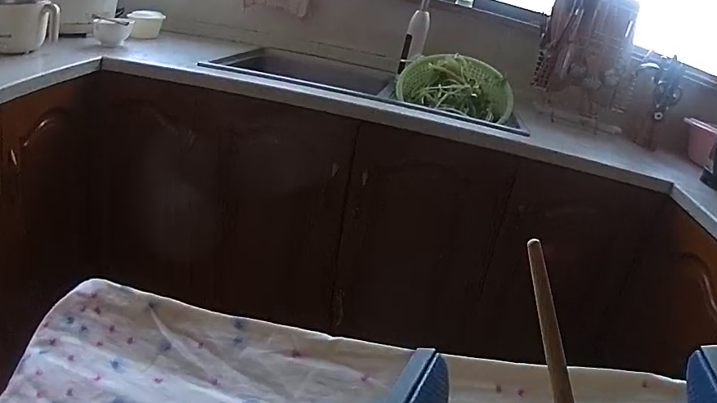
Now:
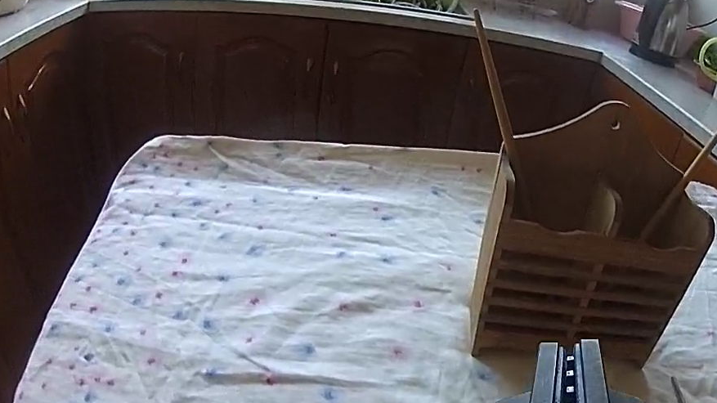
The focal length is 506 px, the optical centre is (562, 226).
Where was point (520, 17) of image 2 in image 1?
[580, 133]
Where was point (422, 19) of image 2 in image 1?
[468, 130]
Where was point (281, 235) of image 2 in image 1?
out of view
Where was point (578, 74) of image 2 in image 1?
[643, 207]
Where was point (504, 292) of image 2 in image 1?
out of view
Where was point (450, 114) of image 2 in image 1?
[493, 243]
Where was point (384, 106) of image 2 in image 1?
[418, 227]
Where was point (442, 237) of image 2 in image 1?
out of view
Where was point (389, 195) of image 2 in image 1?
out of view
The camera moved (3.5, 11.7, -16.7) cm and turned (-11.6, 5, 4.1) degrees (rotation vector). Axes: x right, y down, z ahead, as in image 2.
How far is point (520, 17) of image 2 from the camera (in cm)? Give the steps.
Match in image 1: (580, 133)
Lens distortion: too large to triangulate
Estimated depth ~ 141.8 cm
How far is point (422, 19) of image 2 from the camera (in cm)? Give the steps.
Match in image 1: (468, 130)
Lens distortion: too large to triangulate
Estimated depth ~ 109.8 cm
